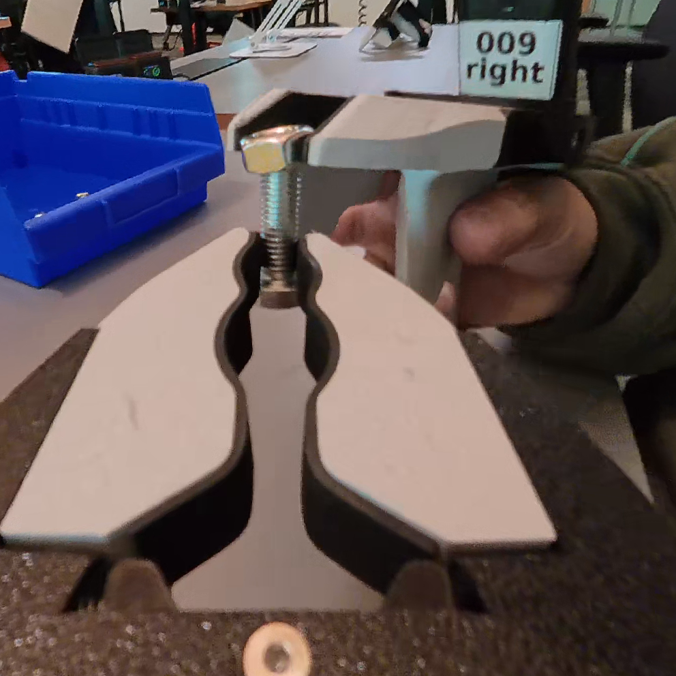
I'd like to know which is nearer the camera: point (601,384) or point (567,90). -> point (567,90)
Next: point (210,668) or point (57,360), which is closer to the camera? -> point (210,668)
Distance between point (67,257) and point (57,360) please
[m] Round it. Just the number. -> 0.32
